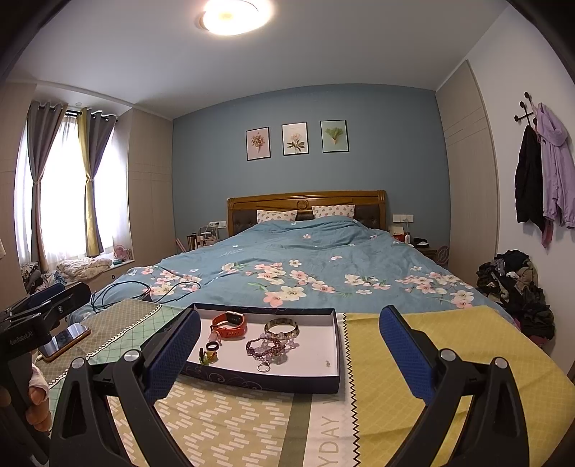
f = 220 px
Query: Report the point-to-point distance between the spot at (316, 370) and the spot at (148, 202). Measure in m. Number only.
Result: 2.85
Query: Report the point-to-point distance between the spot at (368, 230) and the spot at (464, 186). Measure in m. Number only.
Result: 1.23
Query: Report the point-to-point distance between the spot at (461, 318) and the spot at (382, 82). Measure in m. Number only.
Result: 2.77
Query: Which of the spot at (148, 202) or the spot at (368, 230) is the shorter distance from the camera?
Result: spot at (368, 230)
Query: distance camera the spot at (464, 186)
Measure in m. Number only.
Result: 1.69
